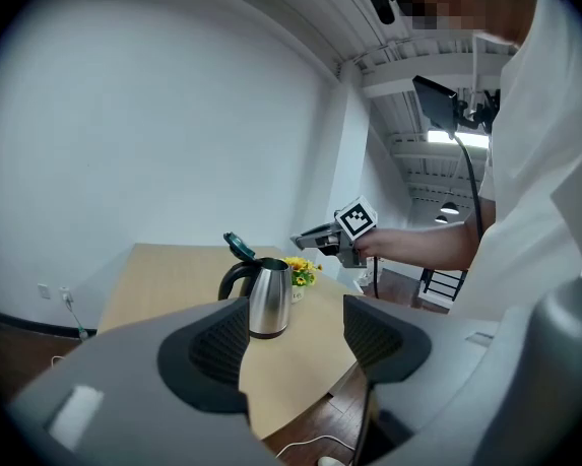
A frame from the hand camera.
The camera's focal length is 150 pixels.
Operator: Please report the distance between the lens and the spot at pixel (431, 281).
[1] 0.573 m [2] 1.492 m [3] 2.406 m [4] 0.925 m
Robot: 3
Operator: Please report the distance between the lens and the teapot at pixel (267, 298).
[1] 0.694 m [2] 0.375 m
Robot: 2
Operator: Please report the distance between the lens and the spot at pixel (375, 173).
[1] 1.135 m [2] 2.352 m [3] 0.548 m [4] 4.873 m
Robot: 2
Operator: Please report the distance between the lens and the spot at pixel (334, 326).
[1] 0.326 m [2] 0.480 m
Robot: 2
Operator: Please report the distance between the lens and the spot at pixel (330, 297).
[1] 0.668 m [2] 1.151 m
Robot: 1
